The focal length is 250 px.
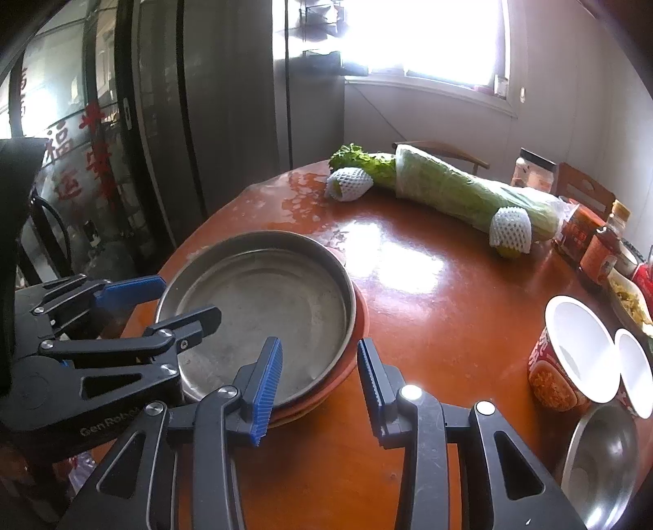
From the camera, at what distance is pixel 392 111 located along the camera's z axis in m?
1.056

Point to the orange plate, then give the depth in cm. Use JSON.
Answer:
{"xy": [347, 367], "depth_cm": 12.7}

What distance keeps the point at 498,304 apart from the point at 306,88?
37.77 inches

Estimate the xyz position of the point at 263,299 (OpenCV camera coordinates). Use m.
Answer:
(-0.042, 0.015, 0.176)

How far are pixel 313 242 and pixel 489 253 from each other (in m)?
0.253

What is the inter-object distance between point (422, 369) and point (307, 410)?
9.7 centimetres

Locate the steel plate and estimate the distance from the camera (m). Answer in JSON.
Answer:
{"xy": [261, 302], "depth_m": 0.175}

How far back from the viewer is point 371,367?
0.312 ft

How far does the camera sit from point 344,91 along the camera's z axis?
1042 millimetres

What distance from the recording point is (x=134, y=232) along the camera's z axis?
123.9 cm

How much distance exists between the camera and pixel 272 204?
36.9cm

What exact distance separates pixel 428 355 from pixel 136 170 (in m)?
1.688

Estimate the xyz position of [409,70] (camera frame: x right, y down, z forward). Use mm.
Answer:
(449, -1080, 914)

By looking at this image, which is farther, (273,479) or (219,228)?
(219,228)

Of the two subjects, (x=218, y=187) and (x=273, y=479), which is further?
(x=218, y=187)

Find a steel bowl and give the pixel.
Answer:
(600,461)

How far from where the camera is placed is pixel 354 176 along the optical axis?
346 mm

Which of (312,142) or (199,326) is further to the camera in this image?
(312,142)

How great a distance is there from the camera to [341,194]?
353 mm

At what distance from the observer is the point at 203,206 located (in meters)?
1.107
